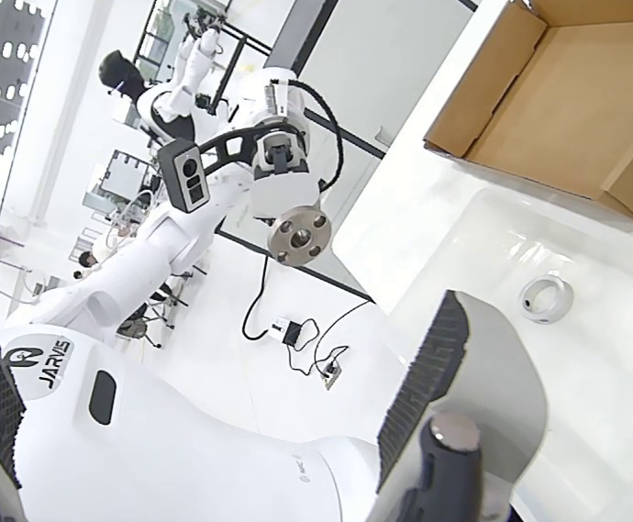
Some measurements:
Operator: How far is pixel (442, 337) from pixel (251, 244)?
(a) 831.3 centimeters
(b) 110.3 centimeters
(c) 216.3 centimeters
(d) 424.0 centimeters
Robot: b
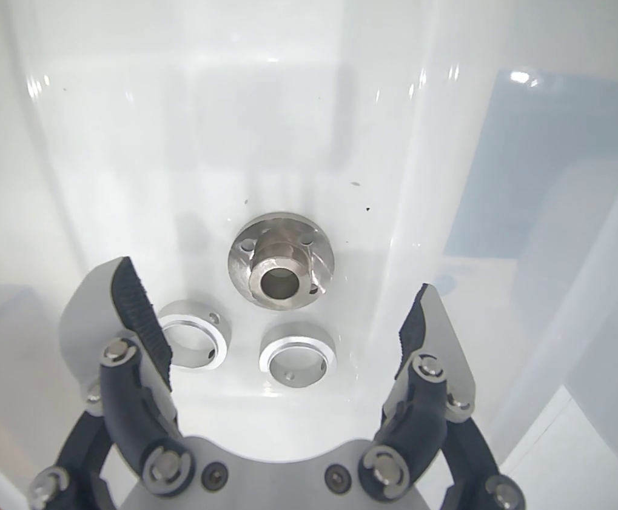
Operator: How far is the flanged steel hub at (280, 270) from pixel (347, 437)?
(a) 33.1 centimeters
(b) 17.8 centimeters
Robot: b
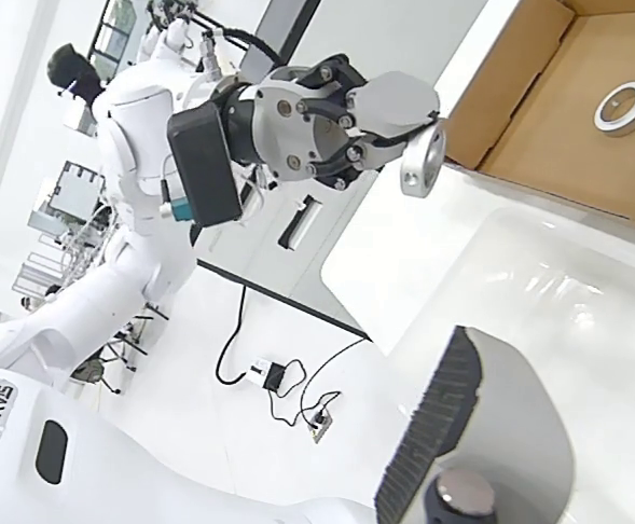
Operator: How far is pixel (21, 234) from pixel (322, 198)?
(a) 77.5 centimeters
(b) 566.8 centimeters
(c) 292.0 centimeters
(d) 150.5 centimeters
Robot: b
